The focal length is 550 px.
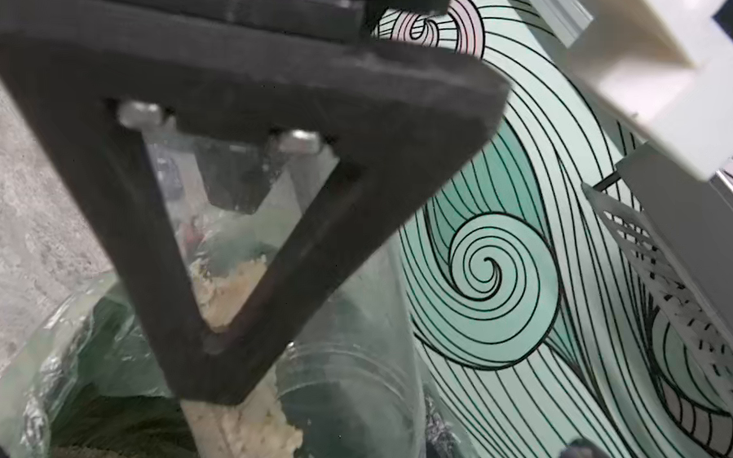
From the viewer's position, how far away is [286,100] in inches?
2.69

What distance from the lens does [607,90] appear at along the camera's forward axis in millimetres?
120

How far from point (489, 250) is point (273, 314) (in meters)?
0.529

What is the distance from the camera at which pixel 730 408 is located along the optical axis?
33.4 cm

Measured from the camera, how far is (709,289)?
34.5 cm

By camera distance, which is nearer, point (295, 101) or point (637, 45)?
point (295, 101)

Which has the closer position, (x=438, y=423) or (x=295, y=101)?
(x=295, y=101)

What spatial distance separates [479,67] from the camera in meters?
0.077

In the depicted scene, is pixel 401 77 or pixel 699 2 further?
pixel 699 2

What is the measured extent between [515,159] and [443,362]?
212 mm

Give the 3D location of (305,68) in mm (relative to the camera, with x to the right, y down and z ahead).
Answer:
(-8, -19, 66)

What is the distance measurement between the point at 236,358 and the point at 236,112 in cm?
5.2

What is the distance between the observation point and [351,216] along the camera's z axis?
87mm

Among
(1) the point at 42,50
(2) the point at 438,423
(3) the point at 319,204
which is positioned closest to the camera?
(1) the point at 42,50

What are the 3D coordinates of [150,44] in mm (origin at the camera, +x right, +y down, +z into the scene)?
(-26, -21, 61)

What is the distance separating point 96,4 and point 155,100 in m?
0.013

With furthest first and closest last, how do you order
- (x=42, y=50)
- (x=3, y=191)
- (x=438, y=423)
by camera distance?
(x=3, y=191) > (x=438, y=423) > (x=42, y=50)

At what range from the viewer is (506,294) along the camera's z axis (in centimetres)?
59.1

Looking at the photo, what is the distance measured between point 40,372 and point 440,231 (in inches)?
20.76

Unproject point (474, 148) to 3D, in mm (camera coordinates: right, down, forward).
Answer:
(14, -11, 79)

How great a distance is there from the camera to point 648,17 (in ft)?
0.360

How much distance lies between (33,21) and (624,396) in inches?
21.40

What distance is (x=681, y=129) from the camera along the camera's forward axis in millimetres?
119
